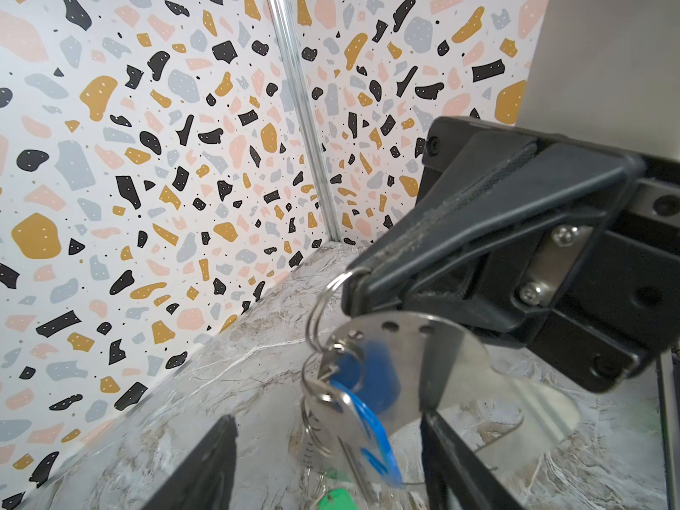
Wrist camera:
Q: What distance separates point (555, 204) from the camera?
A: 0.078 m
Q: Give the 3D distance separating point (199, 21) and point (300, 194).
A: 0.417 m
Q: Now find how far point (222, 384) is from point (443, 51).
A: 0.735 m
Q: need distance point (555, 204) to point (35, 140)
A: 0.638 m
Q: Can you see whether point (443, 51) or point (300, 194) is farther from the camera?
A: point (300, 194)
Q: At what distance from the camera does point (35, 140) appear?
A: 0.418 m
